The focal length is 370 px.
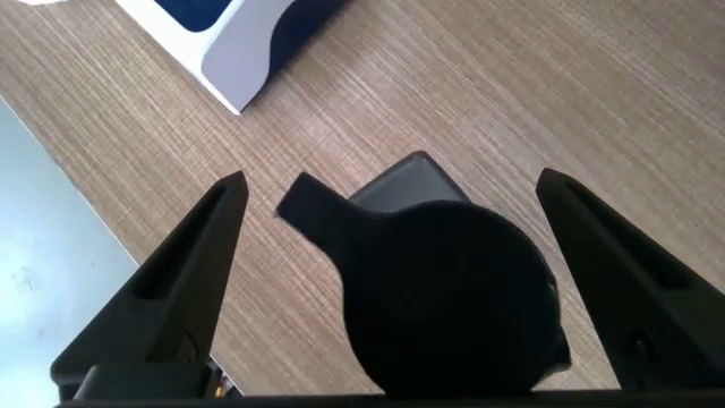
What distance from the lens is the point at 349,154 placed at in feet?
0.643

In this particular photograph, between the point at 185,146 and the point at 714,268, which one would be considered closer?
the point at 714,268

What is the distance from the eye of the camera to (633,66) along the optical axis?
0.180 m

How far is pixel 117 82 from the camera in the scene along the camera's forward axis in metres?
0.223

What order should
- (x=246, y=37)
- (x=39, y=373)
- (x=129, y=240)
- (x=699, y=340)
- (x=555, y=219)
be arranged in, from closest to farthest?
(x=699, y=340) → (x=555, y=219) → (x=246, y=37) → (x=129, y=240) → (x=39, y=373)

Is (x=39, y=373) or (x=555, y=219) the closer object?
(x=555, y=219)

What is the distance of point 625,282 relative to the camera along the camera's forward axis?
7.9cm

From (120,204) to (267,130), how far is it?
9.8cm

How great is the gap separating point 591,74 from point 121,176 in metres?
0.263

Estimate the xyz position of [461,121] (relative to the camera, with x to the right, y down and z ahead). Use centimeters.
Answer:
(5.2, -4.2, 18.9)

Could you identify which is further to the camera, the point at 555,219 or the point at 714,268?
the point at 714,268

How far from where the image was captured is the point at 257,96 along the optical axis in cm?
20.7

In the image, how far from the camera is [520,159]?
18.2 cm

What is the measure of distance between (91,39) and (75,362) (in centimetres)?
24.3

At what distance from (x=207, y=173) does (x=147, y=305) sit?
0.481ft

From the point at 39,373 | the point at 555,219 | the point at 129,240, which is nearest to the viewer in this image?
the point at 555,219

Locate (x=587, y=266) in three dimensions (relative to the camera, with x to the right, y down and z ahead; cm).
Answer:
(5.9, 1.7, 9.5)

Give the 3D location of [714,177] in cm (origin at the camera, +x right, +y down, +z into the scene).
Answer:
(16.4, -1.2, 16.9)

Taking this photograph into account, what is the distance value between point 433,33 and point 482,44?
0.086 feet

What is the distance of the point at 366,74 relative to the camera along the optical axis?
200 millimetres

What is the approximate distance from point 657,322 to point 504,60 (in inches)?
6.07

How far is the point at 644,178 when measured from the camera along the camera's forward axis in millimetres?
173

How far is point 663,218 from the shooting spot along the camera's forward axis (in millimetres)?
170
